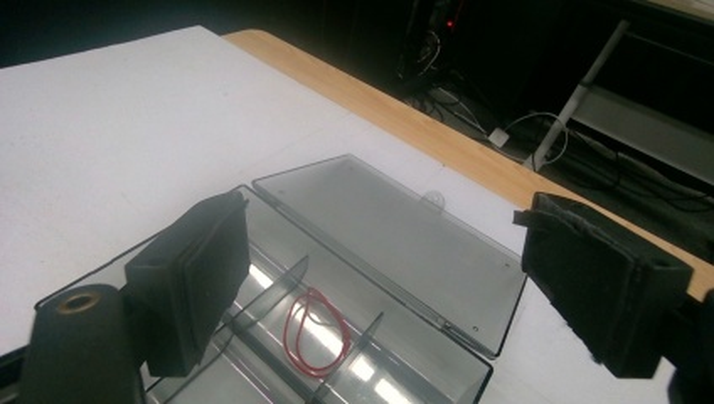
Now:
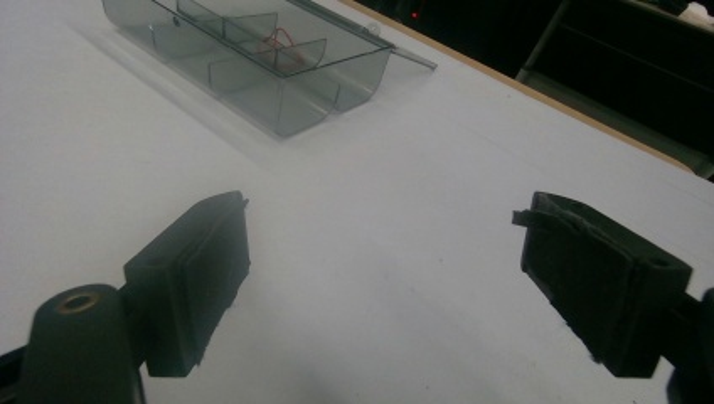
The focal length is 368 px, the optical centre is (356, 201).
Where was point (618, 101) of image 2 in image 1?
[704, 119]
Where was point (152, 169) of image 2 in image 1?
out of view
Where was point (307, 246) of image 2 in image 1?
out of view
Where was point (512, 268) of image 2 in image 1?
out of view
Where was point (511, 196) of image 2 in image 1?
out of view
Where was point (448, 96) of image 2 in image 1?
[557, 339]
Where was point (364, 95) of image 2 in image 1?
out of view
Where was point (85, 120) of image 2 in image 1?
out of view
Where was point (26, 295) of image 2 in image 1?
out of view
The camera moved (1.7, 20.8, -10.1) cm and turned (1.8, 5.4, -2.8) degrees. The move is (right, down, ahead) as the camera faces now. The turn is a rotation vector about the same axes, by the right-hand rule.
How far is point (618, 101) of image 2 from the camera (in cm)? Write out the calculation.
Match in image 1: (704, 119)
Lens distortion: small
Without the rotation = (704, 119) rotated by (-1.8, -5.4, 2.8) degrees = (645, 152)
Shift in y = 152 - 101 = 51 px
Pixels from centre = 152 - 201 = -49 px
Depth = (focal length * move down - pixels from centre * move ahead) / shift = (368 * 20.8 - (-49) * (-10.1)) / 51 = (7654.4 - 494.9) / 51 = 7159.5 / 51 = 140.4 cm
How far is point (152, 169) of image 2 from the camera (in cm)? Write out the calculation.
Match in image 1: out of view, so can't triangulate
Depth ≈ 18.8 cm
